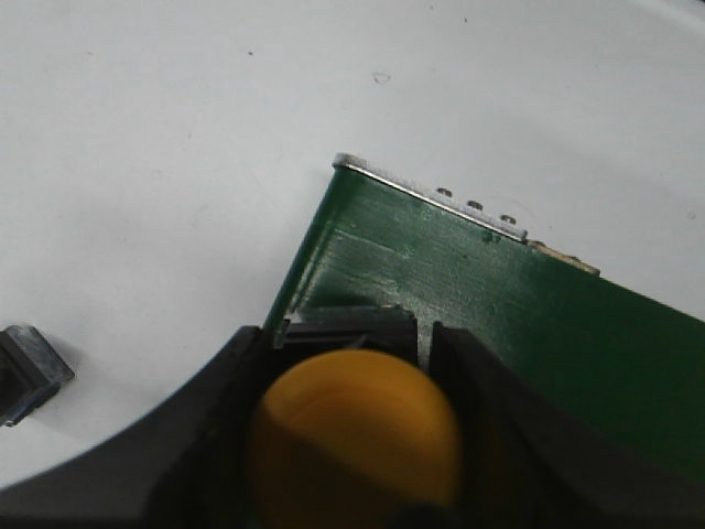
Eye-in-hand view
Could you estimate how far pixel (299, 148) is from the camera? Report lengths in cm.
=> 28.3 centimetres
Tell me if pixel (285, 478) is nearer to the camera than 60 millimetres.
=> nope
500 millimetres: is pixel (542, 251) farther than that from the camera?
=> nope
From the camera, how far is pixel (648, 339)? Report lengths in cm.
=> 20.8 centimetres
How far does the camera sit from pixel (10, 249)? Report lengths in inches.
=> 10.7 inches
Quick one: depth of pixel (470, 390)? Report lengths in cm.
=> 10.0 centimetres
